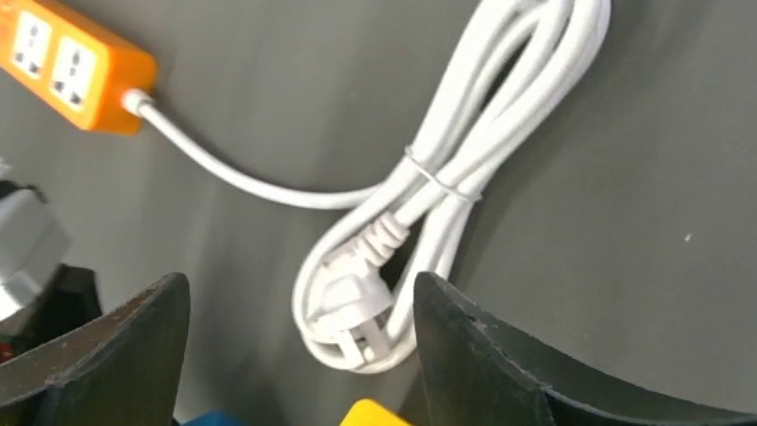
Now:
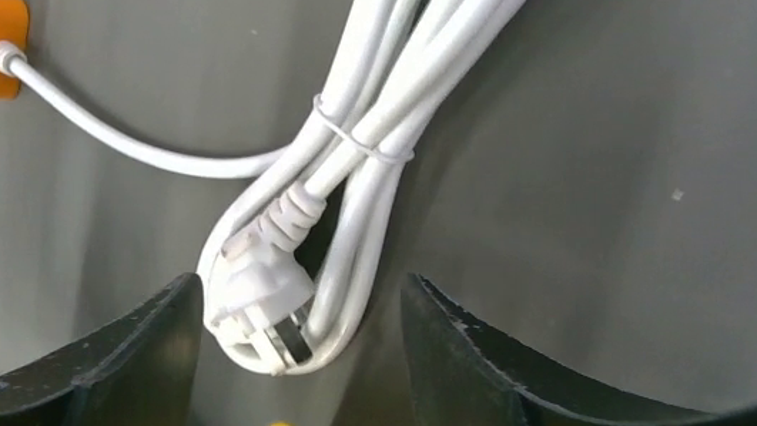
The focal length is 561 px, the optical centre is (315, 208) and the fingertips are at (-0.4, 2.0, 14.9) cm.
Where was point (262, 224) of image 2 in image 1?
[358, 243]
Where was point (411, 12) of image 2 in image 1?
[486, 90]
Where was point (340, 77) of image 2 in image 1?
[429, 134]
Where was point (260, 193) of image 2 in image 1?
[357, 219]
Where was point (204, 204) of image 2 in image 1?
[307, 228]
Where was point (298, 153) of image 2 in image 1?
[391, 189]
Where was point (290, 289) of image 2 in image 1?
[375, 297]
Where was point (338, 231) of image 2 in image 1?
[416, 254]
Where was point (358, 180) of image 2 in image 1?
[437, 213]
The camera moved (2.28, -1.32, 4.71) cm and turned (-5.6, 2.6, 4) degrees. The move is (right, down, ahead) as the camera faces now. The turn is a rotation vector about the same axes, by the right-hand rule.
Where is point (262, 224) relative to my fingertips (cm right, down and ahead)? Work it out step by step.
Match in image 1: (358, 243)
Lens distortion: small
Without the rotation = (358, 243) rotated by (5.6, -2.6, -4) degrees = (333, 186)
Parallax in x = 333 - 262 = 71 px
Pixels from centre = 333 - 315 = 18 px
Depth = (focal length * move right - pixels from centre * move ahead) / parallax = (561 * 2.28 - 18 * 4.71) / 71 = (1279.08 - 84.78) / 71 = 1194.3 / 71 = 16.8 cm
Right of the camera = (x - centre x) * depth / focal length = (262 - 315) * 16.8 / 561 = -1.6 cm
Down from the camera = (y - centre y) * depth / focal length = (224 - 208) * 16.8 / 561 = 0.5 cm
From the fingertips = (right, down, depth) - fingertips = (-1.6, 0.5, 16.8) - (-0.4, 2.0, 14.9) = (-1.2, -1.5, 1.9) cm
Is that point where the fingertips would close? no
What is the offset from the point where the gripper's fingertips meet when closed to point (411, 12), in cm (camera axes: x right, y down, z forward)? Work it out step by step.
Match in image 1: (486, 90)
Lens distortion: small
Without the rotation = (486, 90) rotated by (5.6, -2.6, -4) degrees = (452, 22)
Parallax in x = 452 - 411 = 41 px
Pixels from centre = 452 - 315 = 137 px
Depth = (focal length * move right - pixels from centre * move ahead) / parallax = (561 * 2.28 - 137 * 4.71) / 41 = (1279.08 - 645.27) / 41 = 633.81 / 41 = 15.5 cm
Right of the camera = (x - centre x) * depth / focal length = (411 - 315) * 15.5 / 561 = 2.7 cm
Down from the camera = (y - centre y) * depth / focal length = (12 - 208) * 15.5 / 561 = -5.4 cm
From the fingertips = (right, down, depth) - fingertips = (2.7, -5.4, 15.5) - (-0.4, 2.0, 14.9) = (3.1, -7.4, 0.6) cm
Is that point where the fingertips would close? no
